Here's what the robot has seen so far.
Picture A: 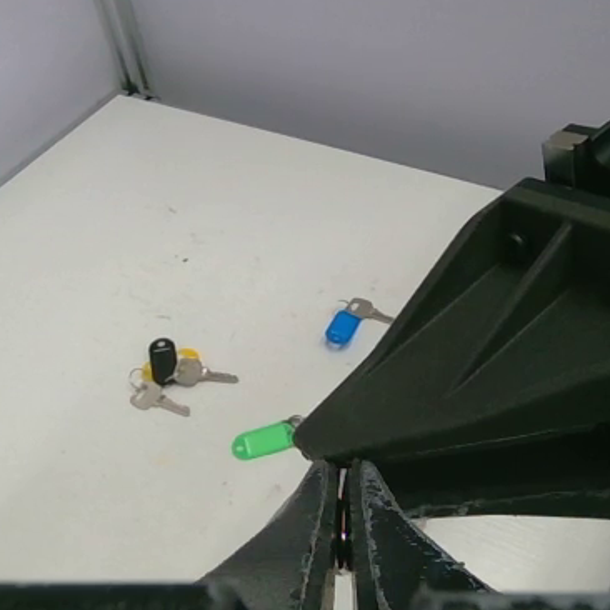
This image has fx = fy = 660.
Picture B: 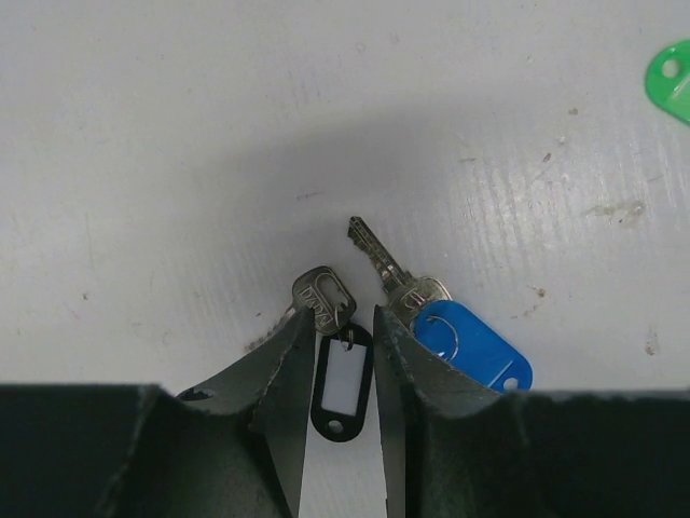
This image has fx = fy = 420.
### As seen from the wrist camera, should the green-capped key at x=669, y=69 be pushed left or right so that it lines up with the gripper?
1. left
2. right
1.

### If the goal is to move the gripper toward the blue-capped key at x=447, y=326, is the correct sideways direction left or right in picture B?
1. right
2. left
1.

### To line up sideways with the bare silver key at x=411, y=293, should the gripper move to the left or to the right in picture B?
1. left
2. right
2.

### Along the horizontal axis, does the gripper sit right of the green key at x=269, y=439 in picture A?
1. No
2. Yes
2.

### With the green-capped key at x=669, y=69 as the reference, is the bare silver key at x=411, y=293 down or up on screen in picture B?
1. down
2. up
1.

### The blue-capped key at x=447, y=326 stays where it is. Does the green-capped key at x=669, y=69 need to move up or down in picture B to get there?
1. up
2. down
2.

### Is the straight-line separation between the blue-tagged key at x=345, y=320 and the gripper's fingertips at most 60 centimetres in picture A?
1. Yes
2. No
1.

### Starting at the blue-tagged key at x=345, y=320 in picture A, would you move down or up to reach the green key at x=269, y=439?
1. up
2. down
2.

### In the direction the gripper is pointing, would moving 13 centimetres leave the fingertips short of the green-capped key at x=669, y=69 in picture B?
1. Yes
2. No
2.

